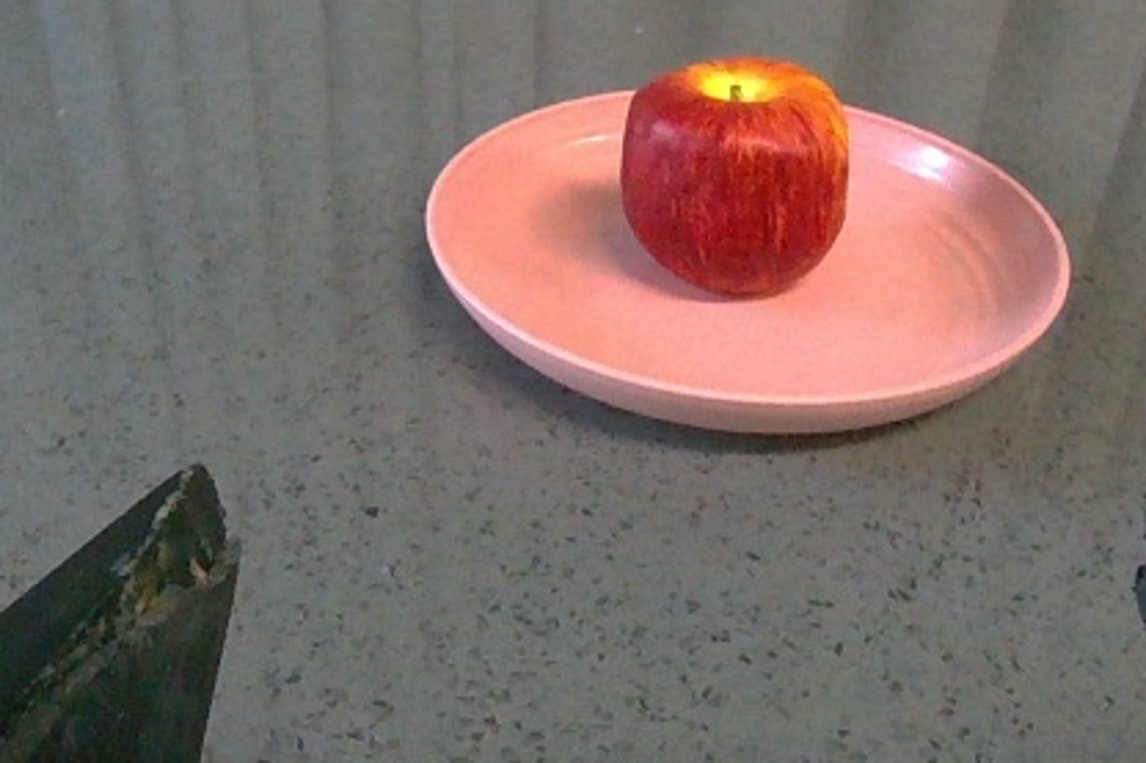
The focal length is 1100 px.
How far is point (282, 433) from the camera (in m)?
0.291
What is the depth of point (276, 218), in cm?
39.6
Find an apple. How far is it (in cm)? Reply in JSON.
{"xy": [734, 177], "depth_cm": 30.8}
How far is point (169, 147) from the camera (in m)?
0.450
